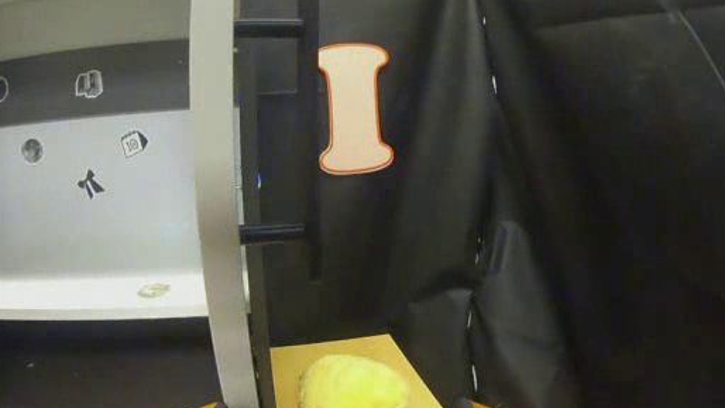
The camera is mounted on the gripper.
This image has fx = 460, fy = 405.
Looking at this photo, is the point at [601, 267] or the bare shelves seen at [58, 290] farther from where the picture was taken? The point at [601, 267]
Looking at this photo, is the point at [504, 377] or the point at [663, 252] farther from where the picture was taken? The point at [504, 377]
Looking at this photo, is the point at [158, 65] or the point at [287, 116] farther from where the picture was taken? The point at [287, 116]
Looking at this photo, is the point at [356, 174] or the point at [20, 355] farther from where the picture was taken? The point at [356, 174]
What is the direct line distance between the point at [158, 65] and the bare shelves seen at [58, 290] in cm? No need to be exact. 32 cm
